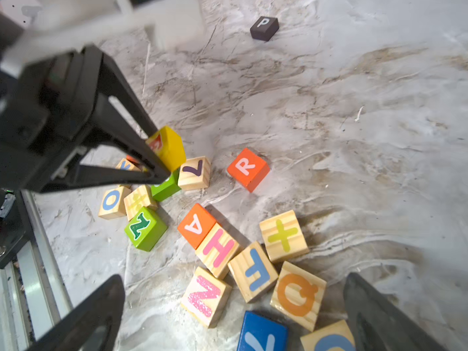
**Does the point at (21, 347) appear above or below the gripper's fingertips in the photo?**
Below

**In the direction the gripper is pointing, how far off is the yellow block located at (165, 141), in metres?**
Roughly 0.099 m

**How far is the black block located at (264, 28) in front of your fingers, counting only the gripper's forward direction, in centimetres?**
Roughly 29.2 cm

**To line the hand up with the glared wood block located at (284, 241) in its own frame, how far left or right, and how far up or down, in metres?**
0.037 m to the right; 0.040 m down

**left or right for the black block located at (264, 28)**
Right

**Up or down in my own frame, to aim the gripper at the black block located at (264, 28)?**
Up

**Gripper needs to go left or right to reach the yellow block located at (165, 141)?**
Left

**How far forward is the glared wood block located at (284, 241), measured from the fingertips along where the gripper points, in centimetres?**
Roughly 6.2 cm

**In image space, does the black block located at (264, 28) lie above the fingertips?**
Yes

